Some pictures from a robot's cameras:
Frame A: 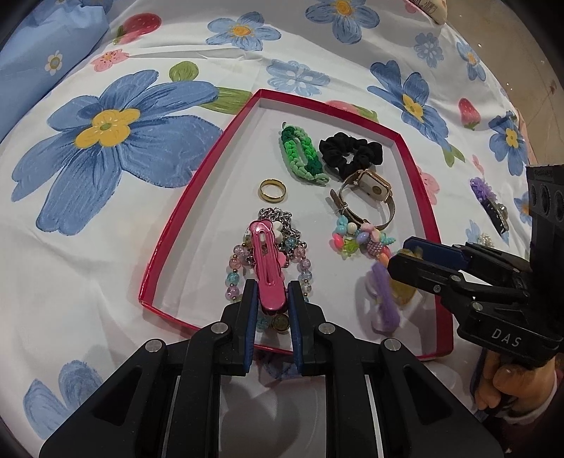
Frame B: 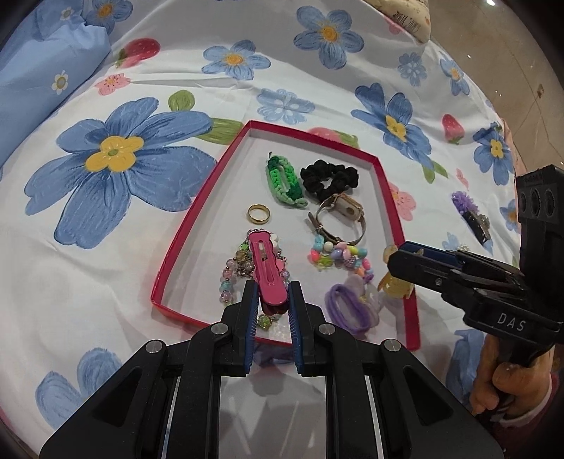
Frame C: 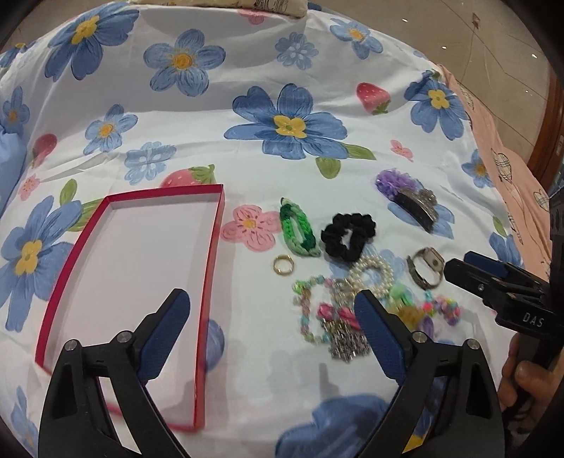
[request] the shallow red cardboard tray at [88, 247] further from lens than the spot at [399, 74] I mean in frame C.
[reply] no
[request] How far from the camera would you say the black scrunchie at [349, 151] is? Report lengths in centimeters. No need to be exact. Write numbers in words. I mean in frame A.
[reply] twenty-two centimetres
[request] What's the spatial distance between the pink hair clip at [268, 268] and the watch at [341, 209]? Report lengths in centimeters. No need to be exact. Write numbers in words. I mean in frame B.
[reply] fifteen centimetres
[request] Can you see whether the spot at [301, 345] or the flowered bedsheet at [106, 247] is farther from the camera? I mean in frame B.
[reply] the flowered bedsheet at [106, 247]
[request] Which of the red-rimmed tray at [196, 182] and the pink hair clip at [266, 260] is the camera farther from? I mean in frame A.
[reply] the red-rimmed tray
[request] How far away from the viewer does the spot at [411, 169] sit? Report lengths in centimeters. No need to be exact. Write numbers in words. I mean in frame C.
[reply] forty-three centimetres
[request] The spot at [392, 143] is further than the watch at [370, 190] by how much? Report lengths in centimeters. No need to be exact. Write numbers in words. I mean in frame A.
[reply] seven centimetres
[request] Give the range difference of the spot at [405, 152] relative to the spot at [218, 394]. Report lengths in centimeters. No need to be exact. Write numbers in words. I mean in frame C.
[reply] thirty-five centimetres
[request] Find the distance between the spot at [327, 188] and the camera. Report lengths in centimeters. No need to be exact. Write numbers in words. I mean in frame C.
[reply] thirty-three centimetres
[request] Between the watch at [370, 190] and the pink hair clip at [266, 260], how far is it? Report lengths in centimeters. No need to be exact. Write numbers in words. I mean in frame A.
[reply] fourteen centimetres
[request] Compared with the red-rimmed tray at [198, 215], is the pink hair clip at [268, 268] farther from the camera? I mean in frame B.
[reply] no
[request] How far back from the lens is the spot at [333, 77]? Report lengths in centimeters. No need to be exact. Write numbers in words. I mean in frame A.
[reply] thirty-two centimetres
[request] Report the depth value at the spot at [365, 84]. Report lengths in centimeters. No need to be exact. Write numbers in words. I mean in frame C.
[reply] forty-seven centimetres
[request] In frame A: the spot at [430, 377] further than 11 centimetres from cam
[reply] no
